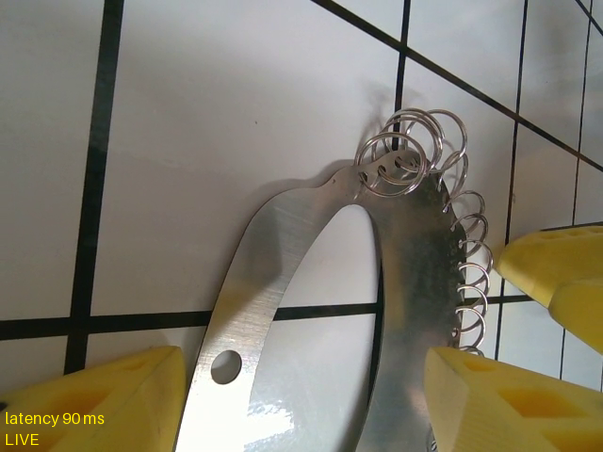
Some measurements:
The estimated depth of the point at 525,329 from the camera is 22.2 centimeters.
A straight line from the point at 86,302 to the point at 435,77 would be 15.2 centimeters long.
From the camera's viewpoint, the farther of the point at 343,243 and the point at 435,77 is the point at 435,77.
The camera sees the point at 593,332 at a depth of 12.6 centimeters.
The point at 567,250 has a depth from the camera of 17.6 centimeters.
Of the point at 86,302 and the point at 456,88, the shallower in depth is the point at 86,302.
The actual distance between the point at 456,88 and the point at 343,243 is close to 9.6 centimeters.
